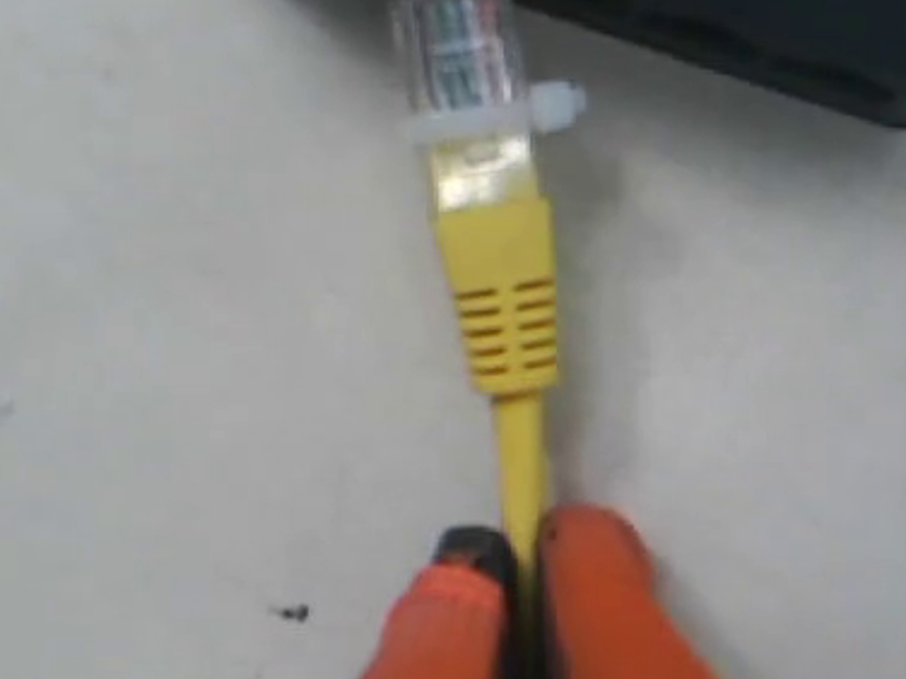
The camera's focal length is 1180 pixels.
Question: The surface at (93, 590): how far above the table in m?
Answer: 0.000

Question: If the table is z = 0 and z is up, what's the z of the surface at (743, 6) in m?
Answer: 0.021

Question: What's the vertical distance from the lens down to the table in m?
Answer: 0.132

